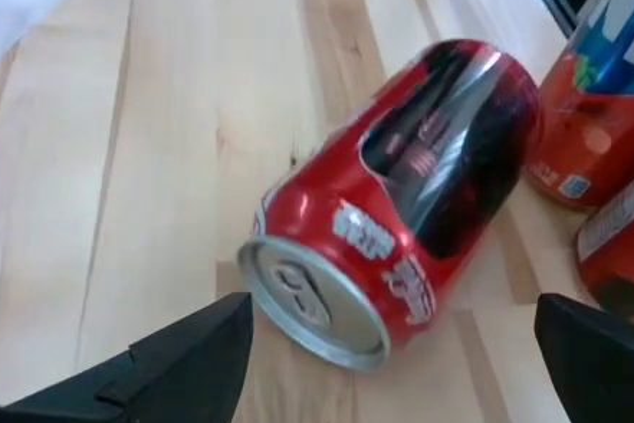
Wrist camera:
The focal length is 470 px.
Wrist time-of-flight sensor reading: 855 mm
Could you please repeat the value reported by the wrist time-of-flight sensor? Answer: 855 mm
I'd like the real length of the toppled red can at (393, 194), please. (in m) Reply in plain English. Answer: The length of the toppled red can at (393, 194) is about 0.129 meters.
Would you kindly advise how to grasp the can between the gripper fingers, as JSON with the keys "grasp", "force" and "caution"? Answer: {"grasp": "close the fingers across the sides of the can's body", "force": "gentle", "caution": "avoid denting the thin metal or catching the pull tab"}
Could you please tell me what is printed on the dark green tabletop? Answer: The tabletop is actually light-coloured wood, with only its natural grain showing.
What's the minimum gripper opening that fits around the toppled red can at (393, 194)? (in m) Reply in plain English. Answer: The toppled red can at (393, 194) measures 0.057 meters across.
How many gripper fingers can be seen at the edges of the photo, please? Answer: Two gripper fingers
